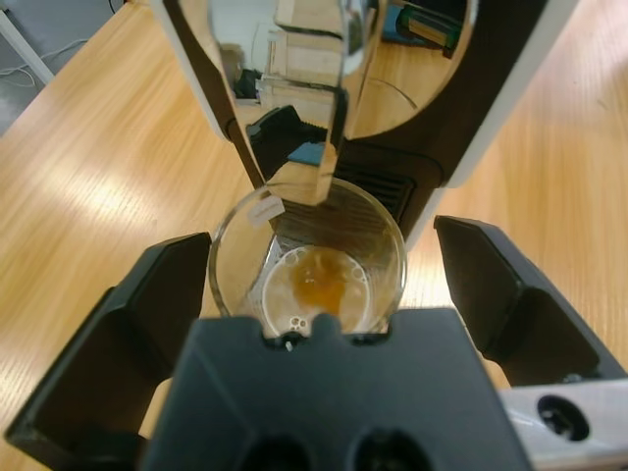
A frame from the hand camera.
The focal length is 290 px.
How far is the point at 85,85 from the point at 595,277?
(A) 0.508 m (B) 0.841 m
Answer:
A
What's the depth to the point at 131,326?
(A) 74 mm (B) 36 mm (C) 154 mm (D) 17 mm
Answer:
A
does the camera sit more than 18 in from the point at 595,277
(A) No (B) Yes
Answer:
A
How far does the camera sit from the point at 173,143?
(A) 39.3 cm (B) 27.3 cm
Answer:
B
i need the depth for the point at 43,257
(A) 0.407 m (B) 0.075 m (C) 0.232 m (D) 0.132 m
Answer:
C
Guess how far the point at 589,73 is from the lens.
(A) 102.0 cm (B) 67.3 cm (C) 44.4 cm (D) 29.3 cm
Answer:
D
